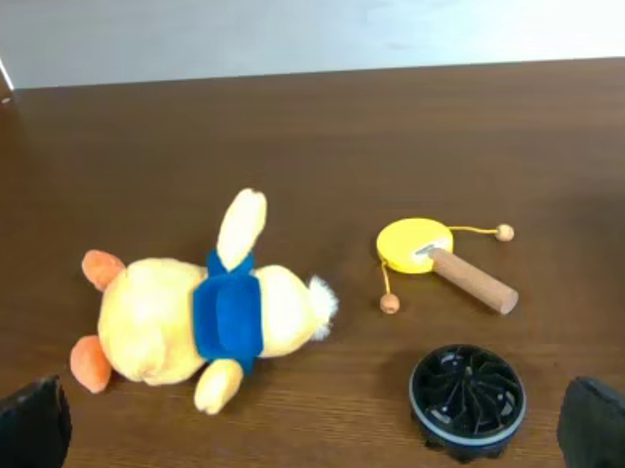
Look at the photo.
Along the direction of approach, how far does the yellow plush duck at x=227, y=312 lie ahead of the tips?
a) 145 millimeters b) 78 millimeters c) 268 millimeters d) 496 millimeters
a
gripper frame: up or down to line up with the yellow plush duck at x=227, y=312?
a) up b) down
b
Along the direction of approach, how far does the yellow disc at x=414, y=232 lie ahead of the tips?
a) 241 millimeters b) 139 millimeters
a
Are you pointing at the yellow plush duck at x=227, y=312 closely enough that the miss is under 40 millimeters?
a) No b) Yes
a
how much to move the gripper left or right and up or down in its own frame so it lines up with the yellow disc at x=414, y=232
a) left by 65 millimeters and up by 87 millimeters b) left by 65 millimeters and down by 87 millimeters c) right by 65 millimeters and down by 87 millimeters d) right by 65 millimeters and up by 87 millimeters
c
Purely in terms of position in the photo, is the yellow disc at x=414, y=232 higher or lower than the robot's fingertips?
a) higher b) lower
a
